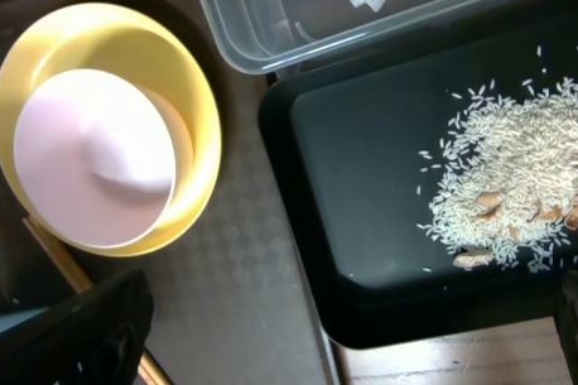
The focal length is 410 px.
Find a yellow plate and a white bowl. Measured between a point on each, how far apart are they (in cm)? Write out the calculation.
Yellow plate: pixel (92, 35), depth ≈ 30.5 cm
White bowl: pixel (92, 144), depth ≈ 31.3 cm
Difference in the image plane ≈ 8.1 cm
Depth difference = 31.3 − 30.5 = 0.8 cm
Straight-line distance = √(difference in the image plane² + depth difference²) = √(8.1² + 0.8²) = 8.1 cm
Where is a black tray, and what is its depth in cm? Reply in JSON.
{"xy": [347, 131], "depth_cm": 29.1}
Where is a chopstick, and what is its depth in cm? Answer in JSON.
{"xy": [70, 264], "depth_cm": 33.7}
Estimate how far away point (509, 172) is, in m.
0.272
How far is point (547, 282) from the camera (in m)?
0.281
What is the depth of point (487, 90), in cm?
27.3
